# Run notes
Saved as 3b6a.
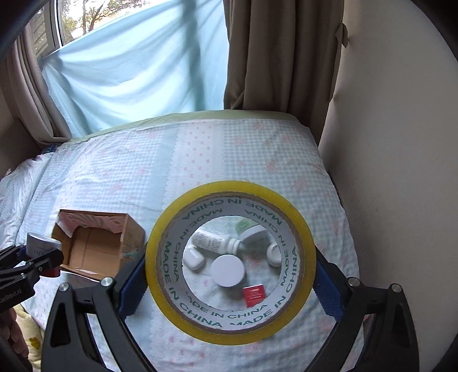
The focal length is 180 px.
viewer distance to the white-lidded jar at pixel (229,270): 33 cm
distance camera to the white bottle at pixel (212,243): 37 cm
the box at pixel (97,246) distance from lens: 40 cm
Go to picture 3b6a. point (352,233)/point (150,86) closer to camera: point (352,233)
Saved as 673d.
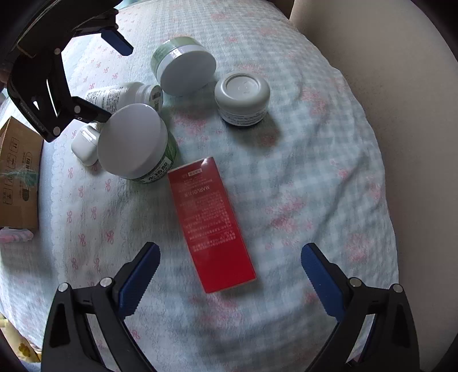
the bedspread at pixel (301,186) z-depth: 17 cm
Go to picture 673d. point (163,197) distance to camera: 17 cm
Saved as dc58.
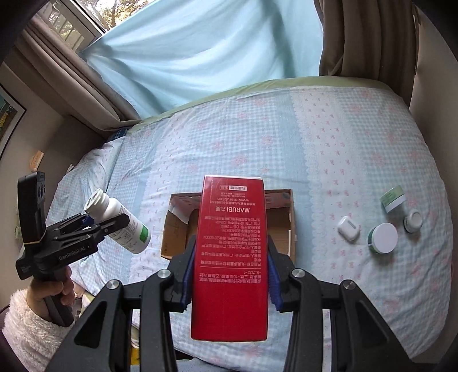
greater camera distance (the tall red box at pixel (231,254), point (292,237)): point (292,237)
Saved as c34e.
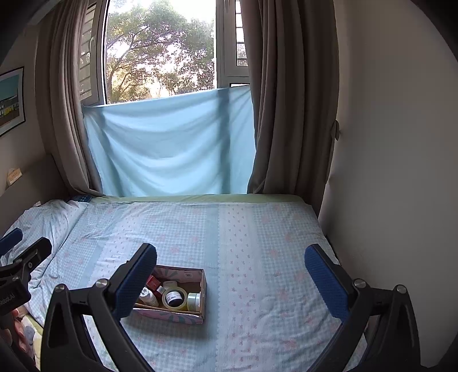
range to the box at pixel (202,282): 52 cm
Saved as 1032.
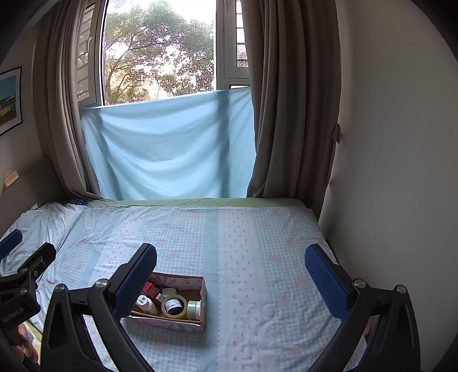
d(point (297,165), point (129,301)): 101 cm
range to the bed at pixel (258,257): 70 cm
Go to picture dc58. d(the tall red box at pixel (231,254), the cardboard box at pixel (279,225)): 35 cm
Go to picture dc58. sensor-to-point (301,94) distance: 54 cm
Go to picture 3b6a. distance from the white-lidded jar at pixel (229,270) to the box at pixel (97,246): 40 cm
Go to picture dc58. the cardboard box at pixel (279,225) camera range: 42 cm
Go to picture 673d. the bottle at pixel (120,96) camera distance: 14 cm
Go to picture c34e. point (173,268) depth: 56 cm
